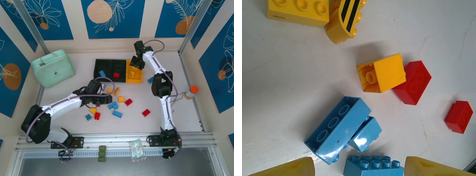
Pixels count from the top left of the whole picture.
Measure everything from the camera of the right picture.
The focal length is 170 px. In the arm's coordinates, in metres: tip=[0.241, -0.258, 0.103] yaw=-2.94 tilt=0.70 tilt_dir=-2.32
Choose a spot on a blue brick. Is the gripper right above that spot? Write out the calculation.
Blue brick: pixel (374, 171)
Going straight down, the gripper lands at: (317, 139)
Gap right in the image ≈ 0.057 m
Gap up in the image ≈ -0.040 m
Image right, in the arm's axes = (cos(yaw), sin(yaw)) = (cos(-2.94), sin(-2.94)) = (-0.980, -0.200)
Image up, in the arm's axes = (-sin(yaw), cos(yaw)) = (0.200, -0.980)
Move = gap right × image right + gap up × image up = 0.057 × (-0.980, -0.200) + (-0.040) × (0.200, -0.980) = (-0.064, 0.028) m
Target = tip + move = (0.241, -0.258) + (-0.064, 0.028) = (0.177, -0.230) m
Length of the move = √((-0.064)² + 0.028²) = 0.070 m
Lined up (within 0.02 m)? 0.070 ≥ 0.02, so no
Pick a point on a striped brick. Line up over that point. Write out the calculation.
Striped brick: pixel (345, 17)
Going straight down, the gripper lands at: (317, 139)
Gap right in the image ≈ 0.022 m
Gap up in the image ≈ 0.104 m
Image right, in the arm's axes = (cos(yaw), sin(yaw)) = (cos(-2.94), sin(-2.94)) = (-0.980, -0.200)
Image up, in the arm's axes = (-sin(yaw), cos(yaw)) = (0.200, -0.980)
Move = gap right × image right + gap up × image up = 0.022 × (-0.980, -0.200) + 0.104 × (0.200, -0.980) = (-0.001, -0.106) m
Target = tip + move = (0.241, -0.258) + (-0.001, -0.106) = (0.240, -0.364) m
Length of the move = √((-0.001)² + (-0.106)²) = 0.106 m
Already lined up (within 0.02 m)? 0.106 ≥ 0.02, so no
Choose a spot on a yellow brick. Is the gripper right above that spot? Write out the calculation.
Yellow brick: pixel (382, 73)
Going straight down, the gripper lands at: (317, 139)
Gap right in the image ≈ 0.064 m
Gap up in the image ≈ 0.059 m
Image right, in the arm's axes = (cos(yaw), sin(yaw)) = (cos(-2.94), sin(-2.94)) = (-0.980, -0.200)
Image up, in the arm's axes = (-sin(yaw), cos(yaw)) = (0.200, -0.980)
Move = gap right × image right + gap up × image up = 0.064 × (-0.980, -0.200) + 0.059 × (0.200, -0.980) = (-0.051, -0.071) m
Target = tip + move = (0.241, -0.258) + (-0.051, -0.071) = (0.190, -0.329) m
Length of the move = √((-0.051)² + (-0.071)²) = 0.087 m
Lined up (within 0.02 m)? 0.087 ≥ 0.02, so no
